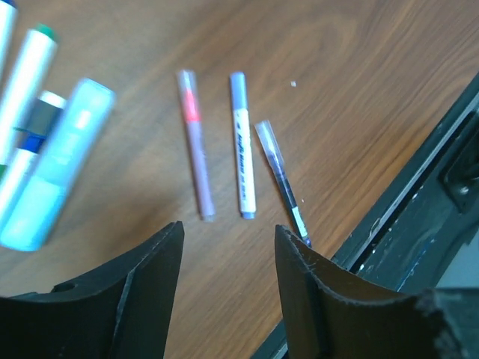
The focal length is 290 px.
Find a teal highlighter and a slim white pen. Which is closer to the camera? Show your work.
Teal highlighter: at (25, 231), depth: about 17.6 cm
Slim white pen: at (247, 196), depth: about 24.8 cm
Depths: 17.6 < 24.8
Closer: teal highlighter
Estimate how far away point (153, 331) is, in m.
0.095
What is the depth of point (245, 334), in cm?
26.1
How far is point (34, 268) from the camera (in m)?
0.193
